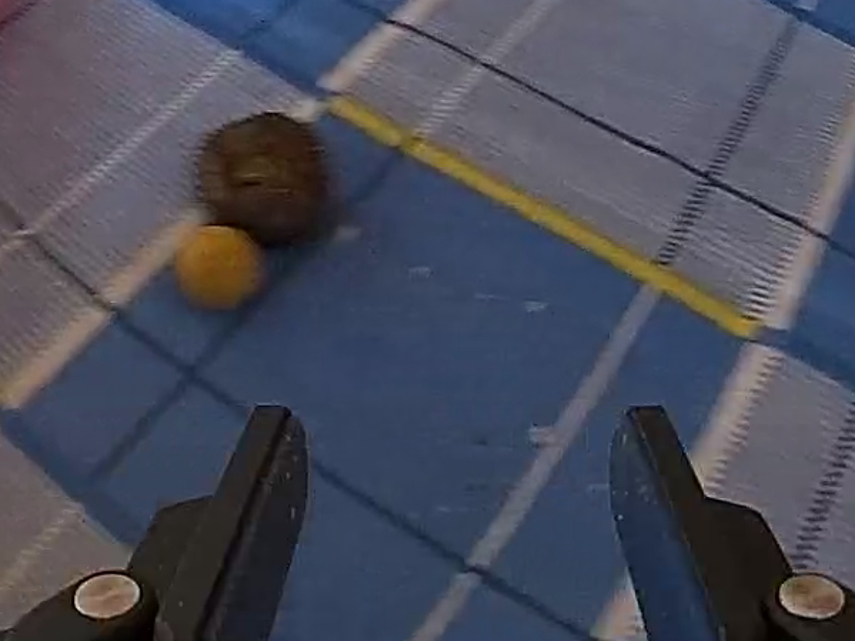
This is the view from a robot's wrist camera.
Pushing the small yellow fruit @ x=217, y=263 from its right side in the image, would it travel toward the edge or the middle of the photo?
the edge
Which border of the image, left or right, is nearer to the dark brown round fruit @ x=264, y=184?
left
